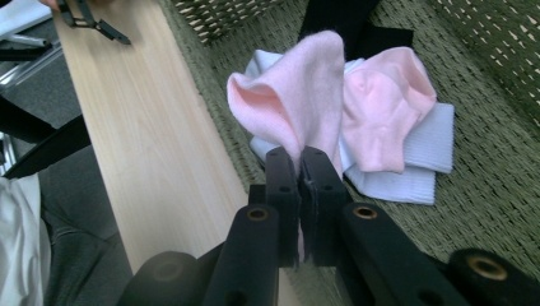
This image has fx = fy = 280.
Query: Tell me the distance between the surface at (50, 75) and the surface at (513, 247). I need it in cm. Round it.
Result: Looks like 168 centimeters.
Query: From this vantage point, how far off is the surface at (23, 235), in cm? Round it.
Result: 38 centimeters from the camera.
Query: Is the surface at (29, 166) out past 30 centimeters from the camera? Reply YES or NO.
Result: YES
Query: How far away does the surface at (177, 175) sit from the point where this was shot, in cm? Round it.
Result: About 32 centimeters.
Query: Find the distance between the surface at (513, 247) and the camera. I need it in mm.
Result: Around 237 millimeters.
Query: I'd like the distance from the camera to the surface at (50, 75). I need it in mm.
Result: Approximately 1283 millimeters.
